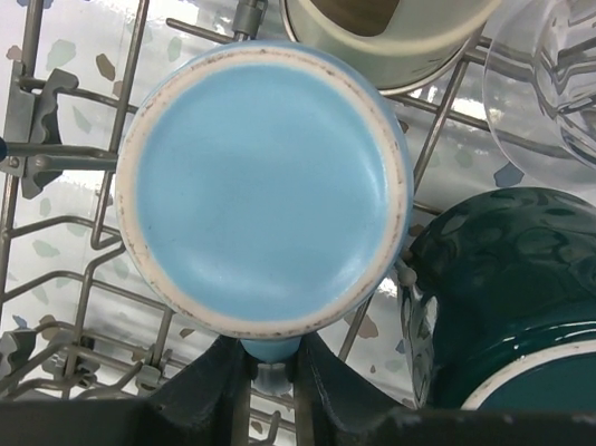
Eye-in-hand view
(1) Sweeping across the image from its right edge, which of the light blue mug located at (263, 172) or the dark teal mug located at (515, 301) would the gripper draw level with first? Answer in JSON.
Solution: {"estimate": "the dark teal mug"}
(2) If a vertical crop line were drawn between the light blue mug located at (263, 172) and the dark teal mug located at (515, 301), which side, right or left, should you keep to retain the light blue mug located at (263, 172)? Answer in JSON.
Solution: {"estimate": "left"}
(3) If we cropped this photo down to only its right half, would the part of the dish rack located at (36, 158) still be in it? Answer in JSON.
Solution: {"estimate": "no"}
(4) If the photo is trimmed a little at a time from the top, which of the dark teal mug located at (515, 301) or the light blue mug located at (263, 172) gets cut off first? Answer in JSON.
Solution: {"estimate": "the light blue mug"}
